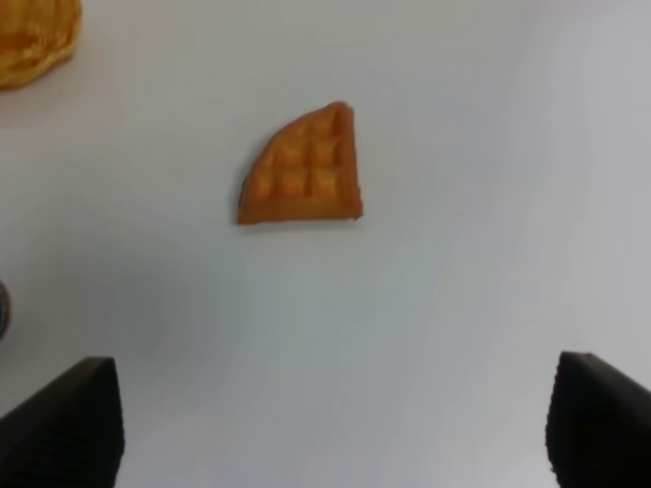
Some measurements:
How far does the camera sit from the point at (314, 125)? 40.1 centimeters
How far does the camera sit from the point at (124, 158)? 41.9 centimeters
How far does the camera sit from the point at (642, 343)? 37.1 centimeters
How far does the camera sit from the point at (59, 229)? 40.1 centimeters
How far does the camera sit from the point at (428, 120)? 42.6 centimeters
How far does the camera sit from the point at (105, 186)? 41.1 centimeters
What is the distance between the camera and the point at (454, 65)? 44.2 centimeters
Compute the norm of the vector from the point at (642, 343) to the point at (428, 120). 19.5 centimeters
